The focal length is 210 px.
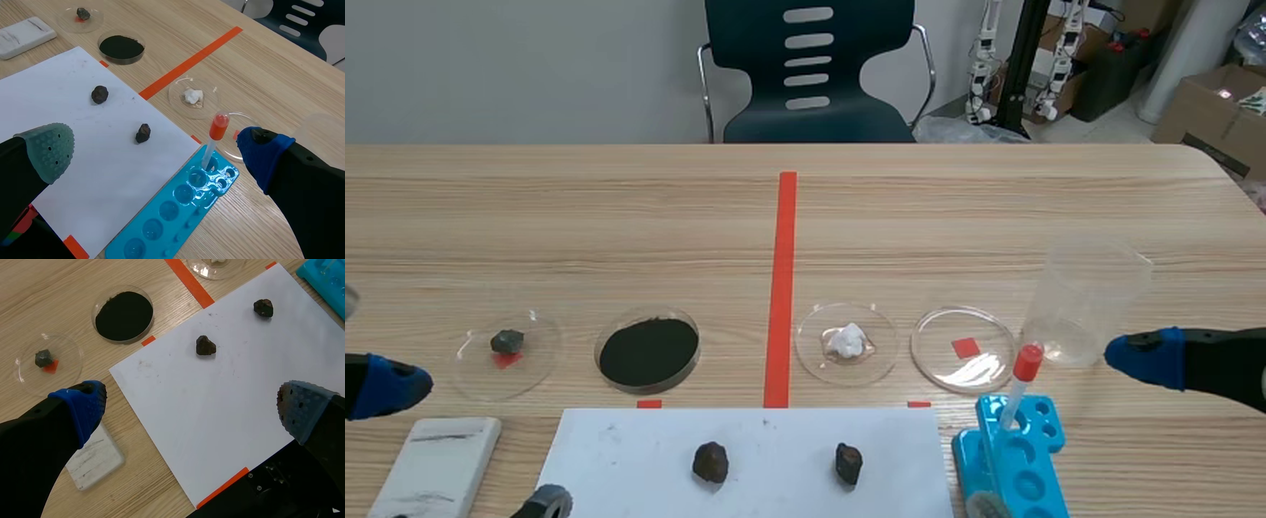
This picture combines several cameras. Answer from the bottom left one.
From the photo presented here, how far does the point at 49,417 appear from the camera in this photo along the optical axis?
73mm

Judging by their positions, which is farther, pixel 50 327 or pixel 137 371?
pixel 50 327

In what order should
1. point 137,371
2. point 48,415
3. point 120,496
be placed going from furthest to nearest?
point 137,371 > point 120,496 > point 48,415

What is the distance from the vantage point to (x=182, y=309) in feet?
1.004

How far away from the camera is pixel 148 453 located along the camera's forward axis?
0.865ft

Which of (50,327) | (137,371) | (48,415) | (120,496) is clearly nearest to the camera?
(48,415)

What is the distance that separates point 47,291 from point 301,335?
0.380 metres

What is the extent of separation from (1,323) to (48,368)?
0.109 meters

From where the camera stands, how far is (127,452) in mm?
265

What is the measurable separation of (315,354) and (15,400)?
41.3cm

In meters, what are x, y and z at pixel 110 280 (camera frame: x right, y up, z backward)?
(-0.098, 0.170, -0.321)

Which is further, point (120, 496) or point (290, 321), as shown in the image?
point (290, 321)

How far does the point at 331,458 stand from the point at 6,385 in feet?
1.189

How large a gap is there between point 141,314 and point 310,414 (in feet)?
0.885

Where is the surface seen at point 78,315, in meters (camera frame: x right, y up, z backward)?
(-0.142, 0.114, -0.311)

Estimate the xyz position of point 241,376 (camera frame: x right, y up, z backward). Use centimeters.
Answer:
(8.8, 2.0, -28.1)

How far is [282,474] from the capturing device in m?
0.251

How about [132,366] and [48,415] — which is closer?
[48,415]

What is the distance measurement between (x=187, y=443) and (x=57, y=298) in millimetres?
288

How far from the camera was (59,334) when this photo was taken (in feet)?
1.002

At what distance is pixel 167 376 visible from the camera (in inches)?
11.20

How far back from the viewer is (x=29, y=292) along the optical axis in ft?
1.060

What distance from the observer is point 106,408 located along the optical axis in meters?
0.278
